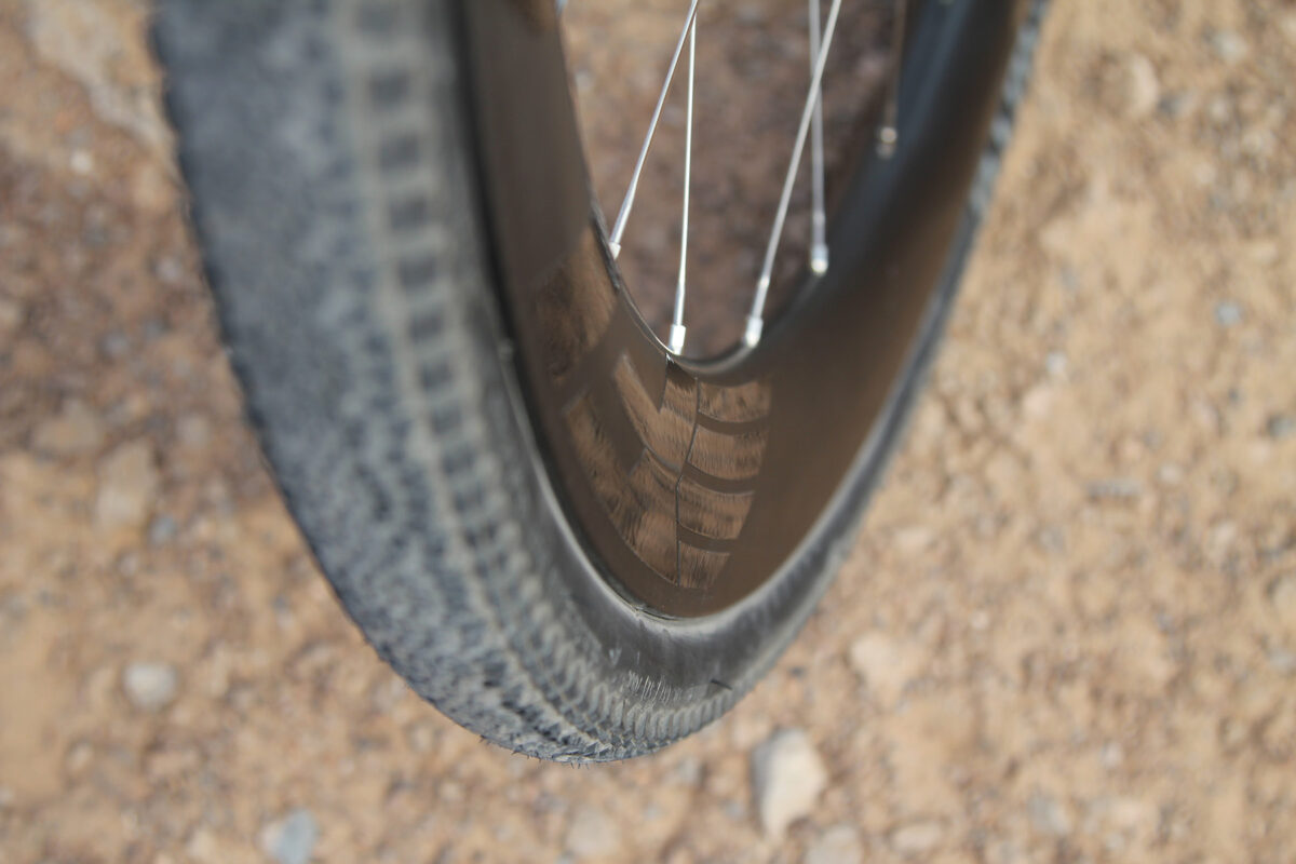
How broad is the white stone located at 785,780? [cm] About 2.2 cm
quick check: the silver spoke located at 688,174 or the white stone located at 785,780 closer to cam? The silver spoke
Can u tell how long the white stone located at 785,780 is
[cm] About 3.2 cm
